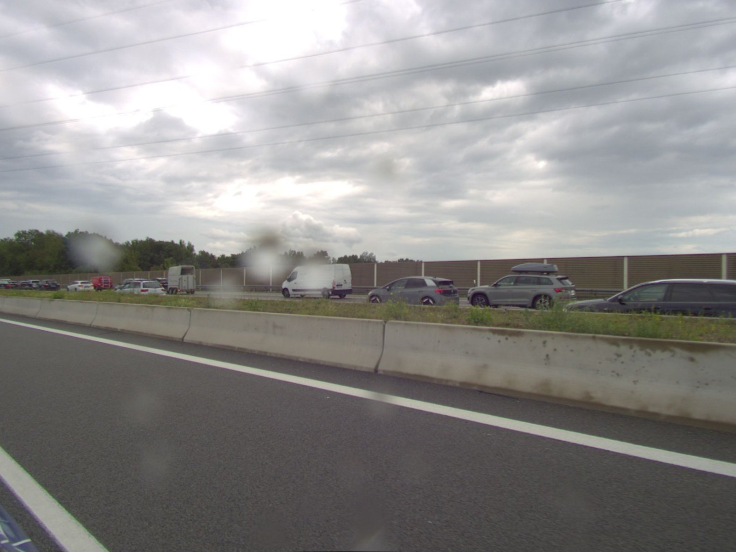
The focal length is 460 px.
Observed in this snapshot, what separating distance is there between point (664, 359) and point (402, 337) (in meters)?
3.35

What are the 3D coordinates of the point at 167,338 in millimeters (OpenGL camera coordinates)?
(-5025, -1531, -11283)

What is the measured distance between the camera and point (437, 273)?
38.5 m

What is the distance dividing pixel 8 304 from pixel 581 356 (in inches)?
1022

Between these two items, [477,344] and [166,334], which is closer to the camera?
[477,344]

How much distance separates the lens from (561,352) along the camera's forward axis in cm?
562

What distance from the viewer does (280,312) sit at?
10.8 meters

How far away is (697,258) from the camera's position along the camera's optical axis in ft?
93.1

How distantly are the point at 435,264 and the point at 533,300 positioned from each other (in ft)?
62.8

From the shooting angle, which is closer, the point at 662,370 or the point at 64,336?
the point at 662,370

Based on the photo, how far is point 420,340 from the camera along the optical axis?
6.88 meters

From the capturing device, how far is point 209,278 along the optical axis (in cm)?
5953

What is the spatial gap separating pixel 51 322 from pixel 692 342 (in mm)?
19738

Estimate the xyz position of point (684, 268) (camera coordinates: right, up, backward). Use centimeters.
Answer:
(1916, 46, -2874)

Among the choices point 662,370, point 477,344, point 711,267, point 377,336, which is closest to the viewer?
point 662,370

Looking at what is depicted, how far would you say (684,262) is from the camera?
94.4 feet

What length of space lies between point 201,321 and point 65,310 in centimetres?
945

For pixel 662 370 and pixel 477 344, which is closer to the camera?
pixel 662 370

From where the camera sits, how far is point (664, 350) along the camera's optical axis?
16.4 feet

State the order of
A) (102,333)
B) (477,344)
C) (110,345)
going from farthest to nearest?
(102,333) > (110,345) > (477,344)

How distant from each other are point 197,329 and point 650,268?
95.1 ft

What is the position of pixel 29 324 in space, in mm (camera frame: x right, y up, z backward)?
(-12701, -1760, -16662)

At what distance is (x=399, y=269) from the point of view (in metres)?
40.7
